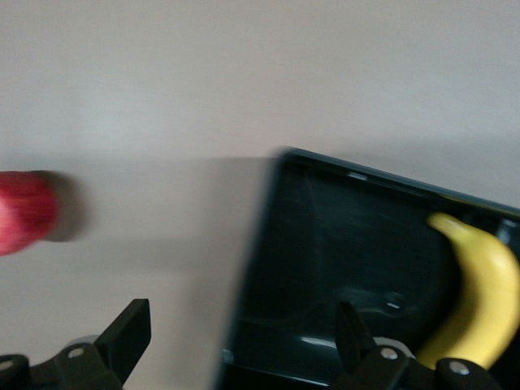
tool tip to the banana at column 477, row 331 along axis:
104 mm
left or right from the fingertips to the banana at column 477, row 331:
Right
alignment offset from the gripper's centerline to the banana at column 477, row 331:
198 mm right, 63 mm down
